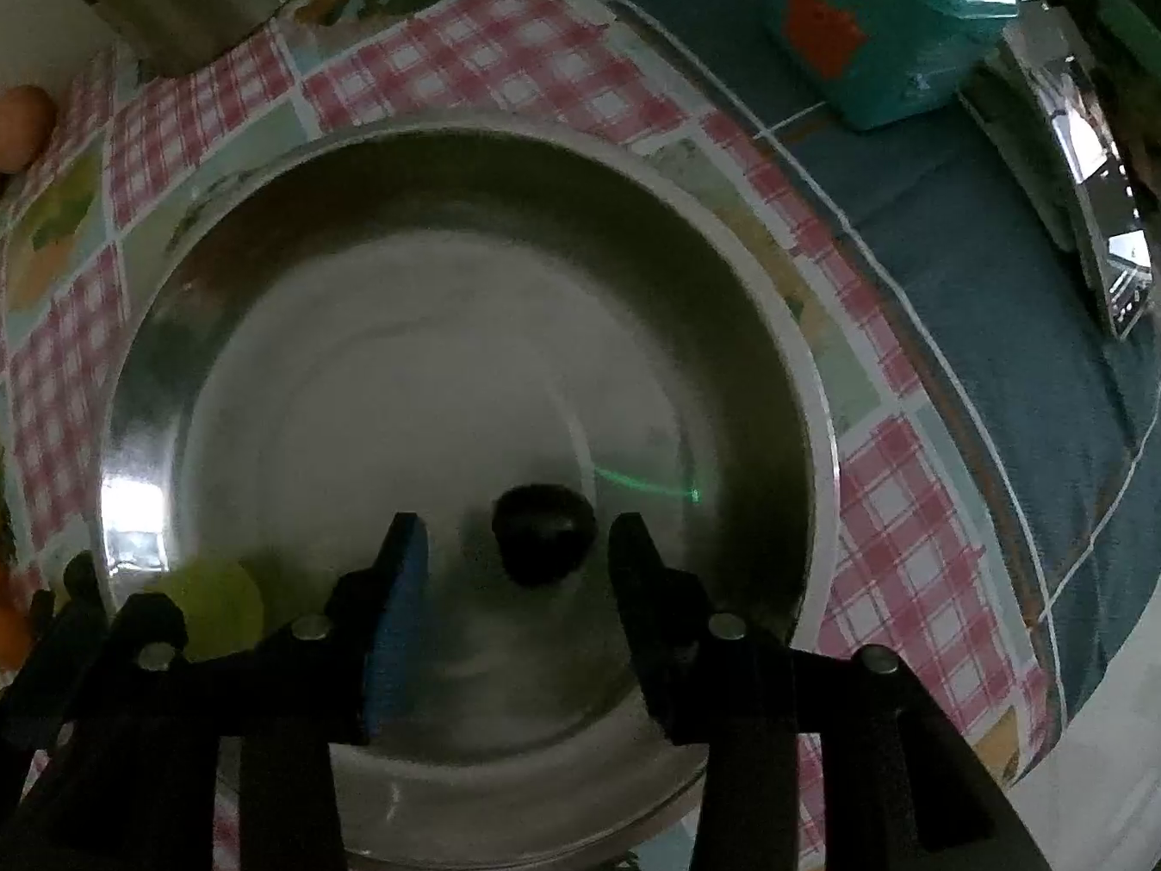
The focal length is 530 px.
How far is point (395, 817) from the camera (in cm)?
12.0
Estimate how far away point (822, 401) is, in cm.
11.3
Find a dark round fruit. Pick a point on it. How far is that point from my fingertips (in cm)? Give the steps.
Where the fingertips would meet: at (518, 536), depth ≈ 12.9 cm
Dark round fruit: at (544, 533), depth ≈ 13.0 cm
Ahead = object depth - fingertip depth = 13.0 - 12.9 = 0.1 cm
Right of the fingertips ≈ 0.7 cm
Down from the fingertips ≈ -0.1 cm
Distance = sqrt(ahead^2 + right^2 + down^2) = sqrt(0.1^2 + 0.7^2 + (-0.1)^2) = 0.7 cm
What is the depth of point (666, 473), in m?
0.144
